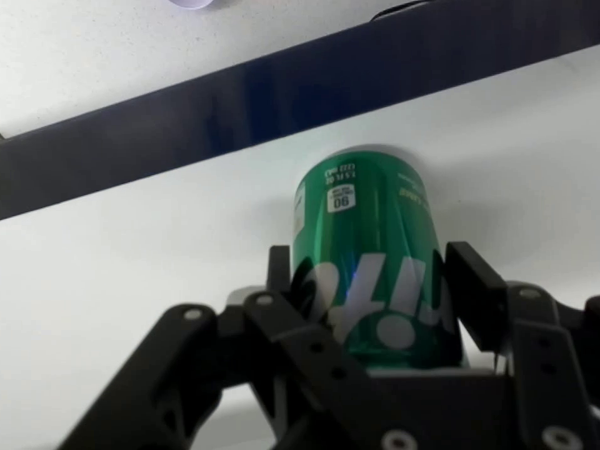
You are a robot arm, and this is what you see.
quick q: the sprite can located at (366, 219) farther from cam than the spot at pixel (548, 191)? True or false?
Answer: false
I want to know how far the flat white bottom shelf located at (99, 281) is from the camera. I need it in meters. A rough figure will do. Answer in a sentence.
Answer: The flat white bottom shelf located at (99, 281) lies at roughly 0.23 m from the camera.
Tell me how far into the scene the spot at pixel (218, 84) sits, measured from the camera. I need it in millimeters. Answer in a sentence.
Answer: The depth of the spot at pixel (218, 84) is 222 mm.
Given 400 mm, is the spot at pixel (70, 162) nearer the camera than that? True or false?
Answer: true
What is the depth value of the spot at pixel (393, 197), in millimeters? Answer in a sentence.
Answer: Relative to the camera, the spot at pixel (393, 197) sits at a depth of 164 mm.
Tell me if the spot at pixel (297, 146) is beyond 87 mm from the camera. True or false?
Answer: true
